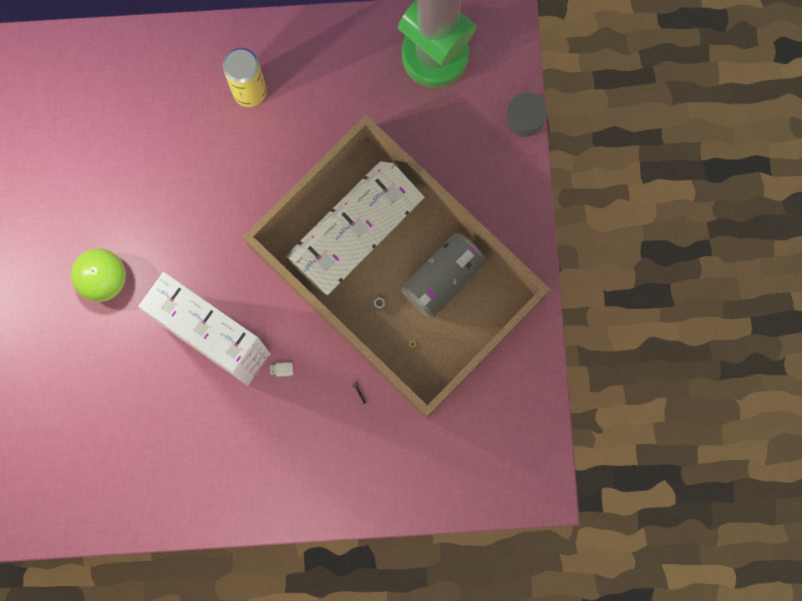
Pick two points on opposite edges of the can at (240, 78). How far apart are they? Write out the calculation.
Real size ≈ 5.1 cm
Edge pixels: (228, 82), (262, 71)
Apparent size = sqrt((262 - 228)^2 + (82 - 71)^2) = 36 px
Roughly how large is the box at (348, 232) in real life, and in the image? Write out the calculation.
Real size ≈ 21.2 cm
Edge pixels: (304, 277), (405, 176)
Apparent size = sqrt((405 - 304)^2 + (277 - 176)^2) = 143 px
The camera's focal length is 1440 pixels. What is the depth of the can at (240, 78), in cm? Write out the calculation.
Distance = focal length * real size / apparent size = 1440 * 5.1 / 36 = 204.0 cm
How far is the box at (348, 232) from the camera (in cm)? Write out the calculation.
Distance = focal length * real size / apparent size = 1440 * 21.2 / 143 = 213.5 cm
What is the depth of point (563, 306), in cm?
285.4
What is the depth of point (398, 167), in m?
2.209
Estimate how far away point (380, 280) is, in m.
2.183
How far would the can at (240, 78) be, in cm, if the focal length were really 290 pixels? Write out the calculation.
Distance = focal length * real size / apparent size = 290 * 5.1 / 36 = 41.1 cm
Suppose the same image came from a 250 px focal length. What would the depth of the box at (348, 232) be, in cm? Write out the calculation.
Distance = focal length * real size / apparent size = 250 * 21.2 / 143 = 37.1 cm
